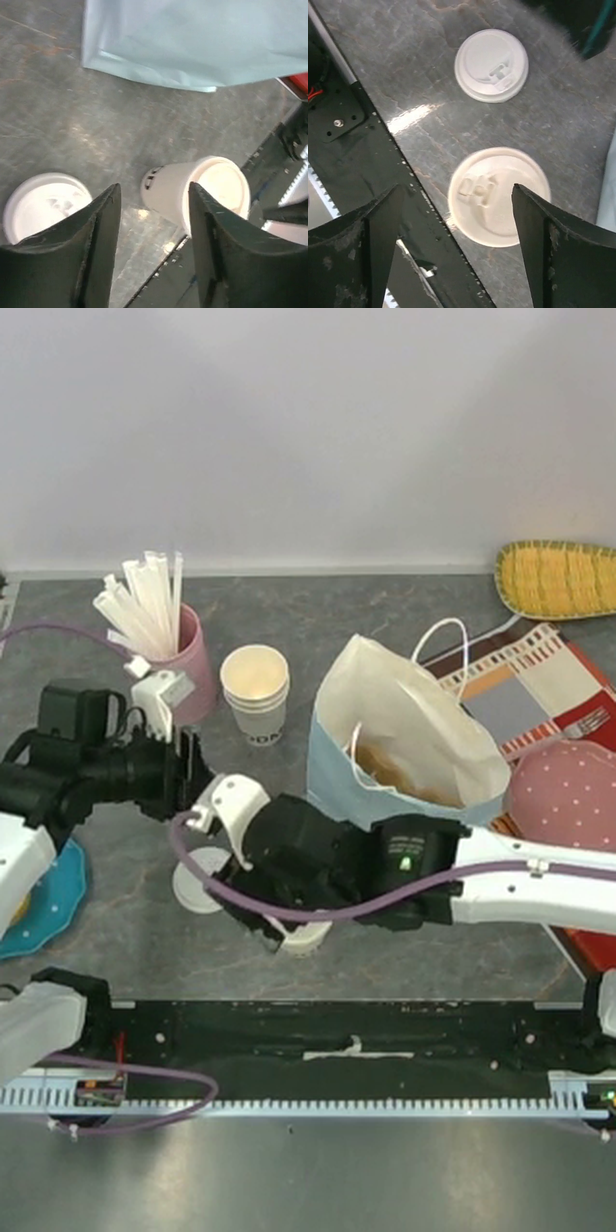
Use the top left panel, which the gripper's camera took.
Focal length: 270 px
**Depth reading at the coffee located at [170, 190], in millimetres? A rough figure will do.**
Somewhere near 272 millimeters.

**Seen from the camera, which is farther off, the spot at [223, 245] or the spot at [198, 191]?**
The spot at [198, 191] is further.

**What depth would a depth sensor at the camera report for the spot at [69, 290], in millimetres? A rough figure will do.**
Looks like 63 millimeters.

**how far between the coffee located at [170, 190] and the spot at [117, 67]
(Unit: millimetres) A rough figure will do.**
Approximately 149 millimeters.

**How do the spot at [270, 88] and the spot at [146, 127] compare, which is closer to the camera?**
the spot at [146, 127]

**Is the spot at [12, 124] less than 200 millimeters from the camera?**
no

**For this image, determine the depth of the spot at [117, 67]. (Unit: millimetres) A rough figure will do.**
It's roughly 300 millimeters from the lens.

